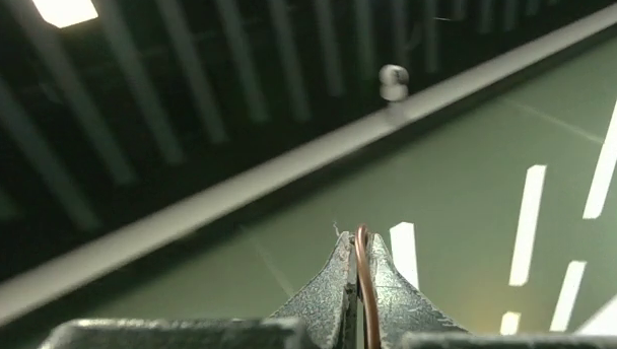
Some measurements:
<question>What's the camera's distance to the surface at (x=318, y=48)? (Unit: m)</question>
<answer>1.565 m</answer>
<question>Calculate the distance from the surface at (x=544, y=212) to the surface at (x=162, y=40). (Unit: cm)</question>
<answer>124.9 cm</answer>
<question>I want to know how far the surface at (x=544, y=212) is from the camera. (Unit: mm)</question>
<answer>1246 mm</answer>
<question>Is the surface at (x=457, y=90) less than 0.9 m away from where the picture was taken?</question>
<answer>no</answer>
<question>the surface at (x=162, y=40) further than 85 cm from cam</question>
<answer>yes</answer>
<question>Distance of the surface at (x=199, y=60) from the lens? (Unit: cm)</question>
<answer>142.2 cm</answer>
